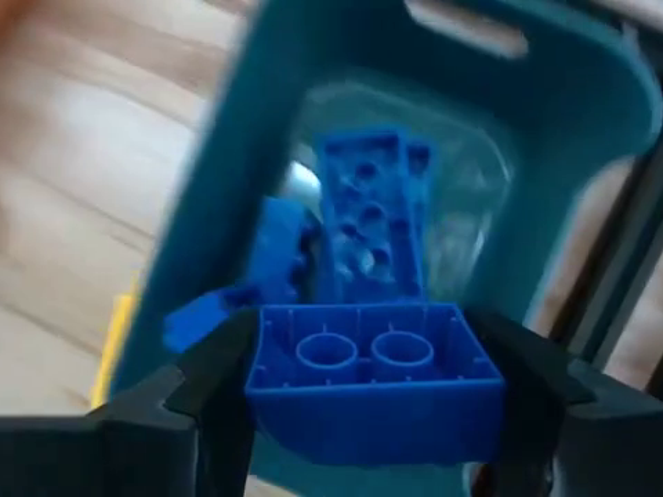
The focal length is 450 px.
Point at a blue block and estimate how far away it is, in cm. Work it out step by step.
Location: (348, 412)
Edges: (246, 387), (503, 383)
Apparent size = sqrt((503 - 246)^2 + (387 - 383)^2) = 257 px
Physical size: about 4.3 cm
Depth = focal length * physical size / apparent size = 450 * 4.3 / 257 = 7.5 cm
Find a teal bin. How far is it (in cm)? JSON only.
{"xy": [536, 105], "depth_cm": 19.6}
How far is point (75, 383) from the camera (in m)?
0.24
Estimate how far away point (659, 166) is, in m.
0.21
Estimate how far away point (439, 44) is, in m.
0.19
